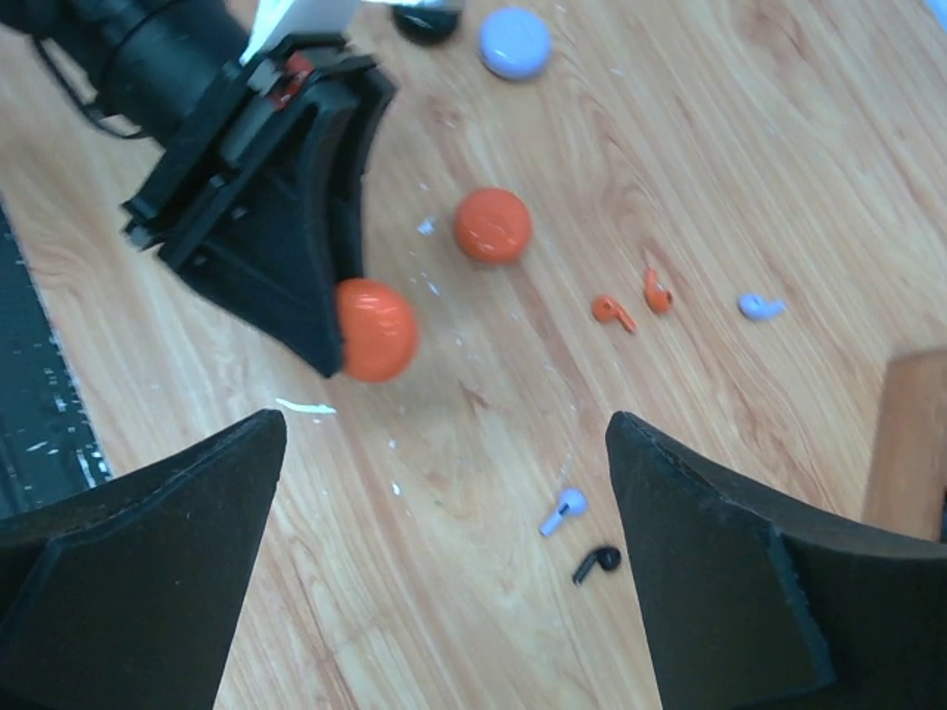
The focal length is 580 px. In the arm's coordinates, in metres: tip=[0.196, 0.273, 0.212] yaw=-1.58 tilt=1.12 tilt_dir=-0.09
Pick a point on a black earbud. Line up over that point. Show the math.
Black earbud: at (610, 558)
Spot straight below the gripper: (403, 464)
Error right in the image ≈ 0.123 m
Error up in the image ≈ -0.054 m
Image right, in the arm's axes = (cos(yaw), sin(yaw)) = (cos(-1.58), sin(-1.58)) = (-0.009, -1.000)
Image up, in the arm's axes = (-sin(yaw), cos(yaw)) = (1.000, -0.009)
Move = error right × image right + error up × image up = 0.123 × (-0.009, -1.000) + (-0.054) × (1.000, -0.009) = (-0.055, -0.123) m
Target = tip + move = (0.196, 0.273) + (-0.055, -0.123) = (0.141, 0.150) m
Distance to move = √((-0.055)² + (-0.123)²) = 0.135 m
Lined up already (within 0.02 m)? 0.135 ≥ 0.02, so no
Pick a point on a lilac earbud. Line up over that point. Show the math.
Lilac earbud: at (563, 511)
Spot straight below the gripper: (403, 464)
Error right in the image ≈ 0.094 m
Error up in the image ≈ -0.026 m
Image right, in the arm's axes = (cos(yaw), sin(yaw)) = (cos(-1.58), sin(-1.58)) = (-0.009, -1.000)
Image up, in the arm's axes = (-sin(yaw), cos(yaw)) = (1.000, -0.009)
Move = error right × image right + error up × image up = 0.094 × (-0.009, -1.000) + (-0.026) × (1.000, -0.009) = (-0.027, -0.094) m
Target = tip + move = (0.196, 0.273) + (-0.027, -0.094) = (0.169, 0.179) m
Distance to move = √((-0.027)² + (-0.094)²) = 0.098 m
Lined up already (within 0.02 m)? 0.098 ≥ 0.02, so no
